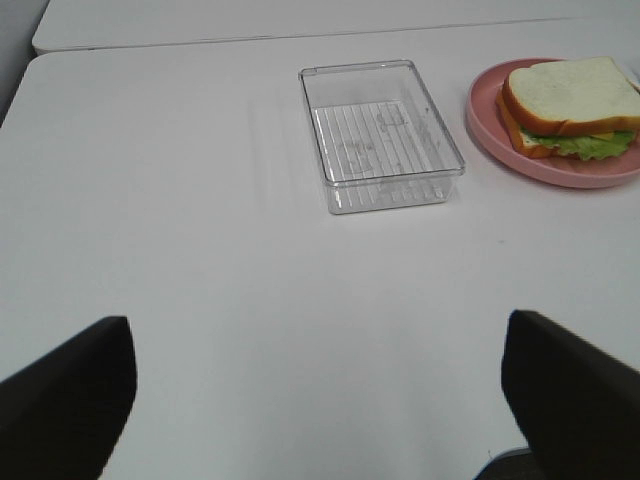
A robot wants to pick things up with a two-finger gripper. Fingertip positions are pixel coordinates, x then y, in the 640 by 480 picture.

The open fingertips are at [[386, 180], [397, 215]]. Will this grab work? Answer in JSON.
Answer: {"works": true}

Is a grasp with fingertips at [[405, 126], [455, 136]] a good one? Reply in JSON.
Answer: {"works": true}

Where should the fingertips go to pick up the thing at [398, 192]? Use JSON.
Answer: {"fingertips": [[300, 143], [325, 141]]}

